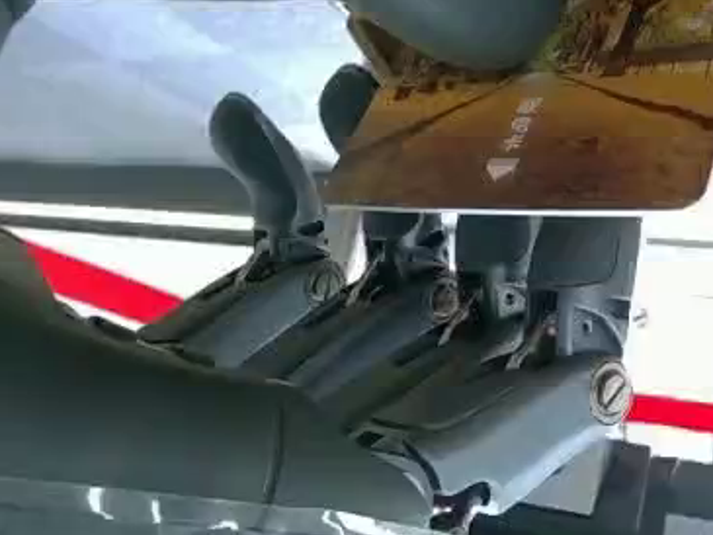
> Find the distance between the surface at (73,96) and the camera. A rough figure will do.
Roughly 2.9 m from the viewpoint.
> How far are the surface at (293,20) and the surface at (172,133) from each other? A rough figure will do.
1.1 m or so.
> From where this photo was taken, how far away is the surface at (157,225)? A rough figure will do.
3.3 m or so.
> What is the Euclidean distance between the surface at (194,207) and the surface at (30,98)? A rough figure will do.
It comes to 0.6 m.
